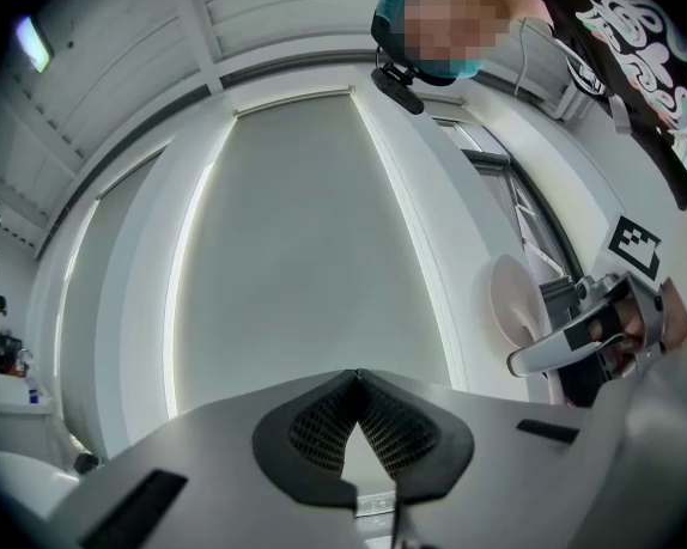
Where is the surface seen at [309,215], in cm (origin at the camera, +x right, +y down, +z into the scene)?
(-11.1, -19.0, 56.9)

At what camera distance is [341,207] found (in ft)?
1.884

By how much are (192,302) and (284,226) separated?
38.8 centimetres

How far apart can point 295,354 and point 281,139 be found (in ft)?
3.180

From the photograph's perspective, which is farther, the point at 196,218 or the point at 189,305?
the point at 196,218

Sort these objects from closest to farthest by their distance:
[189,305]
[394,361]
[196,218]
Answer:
[394,361] → [189,305] → [196,218]

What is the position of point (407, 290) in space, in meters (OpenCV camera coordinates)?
(0.169, 0.041, 0.458)

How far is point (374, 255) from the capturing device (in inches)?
19.80

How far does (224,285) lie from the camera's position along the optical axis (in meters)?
0.502

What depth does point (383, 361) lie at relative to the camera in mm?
394

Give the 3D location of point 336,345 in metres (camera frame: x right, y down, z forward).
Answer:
(-0.017, 0.171, 0.419)

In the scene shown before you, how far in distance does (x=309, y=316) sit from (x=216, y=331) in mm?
286

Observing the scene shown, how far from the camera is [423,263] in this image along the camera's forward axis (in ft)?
1.557

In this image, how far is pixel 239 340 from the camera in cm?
43.8

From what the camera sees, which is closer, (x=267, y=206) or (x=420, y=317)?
(x=420, y=317)

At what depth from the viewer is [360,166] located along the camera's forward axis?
65.2 centimetres

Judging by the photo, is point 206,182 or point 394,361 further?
point 206,182

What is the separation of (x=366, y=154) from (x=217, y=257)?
69.3cm

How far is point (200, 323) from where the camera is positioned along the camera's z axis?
0.462 meters

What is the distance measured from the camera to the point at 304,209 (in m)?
0.581

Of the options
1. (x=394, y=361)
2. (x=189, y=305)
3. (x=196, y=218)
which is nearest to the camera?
(x=394, y=361)

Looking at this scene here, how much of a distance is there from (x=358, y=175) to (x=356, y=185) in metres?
0.062

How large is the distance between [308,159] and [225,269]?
1.776 ft
